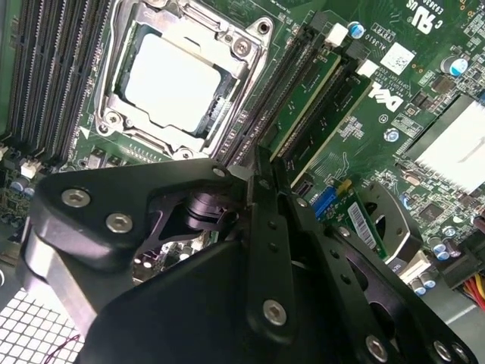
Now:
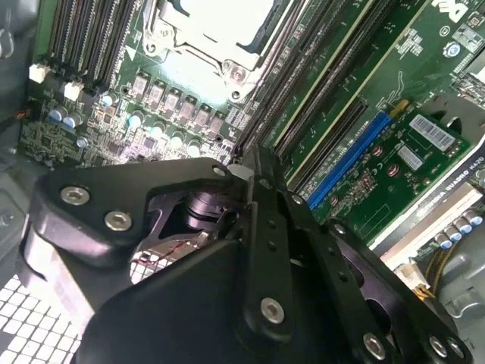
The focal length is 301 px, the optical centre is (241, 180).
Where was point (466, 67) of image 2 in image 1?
[407, 149]
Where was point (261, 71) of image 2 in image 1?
[209, 151]
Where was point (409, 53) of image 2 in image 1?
[351, 136]
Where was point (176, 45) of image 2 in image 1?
[125, 129]
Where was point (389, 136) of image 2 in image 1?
[332, 217]
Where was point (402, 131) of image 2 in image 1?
[342, 216]
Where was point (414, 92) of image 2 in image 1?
[359, 171]
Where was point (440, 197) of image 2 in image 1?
hidden
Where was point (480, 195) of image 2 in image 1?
[429, 264]
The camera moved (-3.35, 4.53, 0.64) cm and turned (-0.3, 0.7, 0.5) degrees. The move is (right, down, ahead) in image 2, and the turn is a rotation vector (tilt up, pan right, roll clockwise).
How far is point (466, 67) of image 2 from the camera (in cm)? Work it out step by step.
In image 1: (407, 149)
Lens distortion: small
Without the rotation = (407, 149) rotated by (0.3, -0.7, -0.5) degrees = (402, 146)
Disparity in y = 146 − 67 = 79 px
Pixels from centre = 146 − 180 = -34 px
Depth = (focal length × move down − pixels from centre × move ahead) / disparity = (301 × 4.53 − (-34) × 0.64) / 79 = (1363.53 − (-21.76)) / 79 = 1385.29 / 79 = 17.5 cm
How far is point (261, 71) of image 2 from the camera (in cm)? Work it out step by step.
In image 1: (209, 151)
Lens distortion: small
Without the rotation = (209, 151) rotated by (0.3, -0.7, -0.5) degrees = (205, 150)
Disparity in y = 150 − 71 = 79 px
Pixels from centre = 150 − 180 = -30 px
Depth = (focal length × move down − pixels from centre × move ahead) / disparity = (301 × 4.53 − (-30) × 0.64) / 79 = (1363.53 − (-19.2)) / 79 = 1382.73 / 79 = 17.5 cm
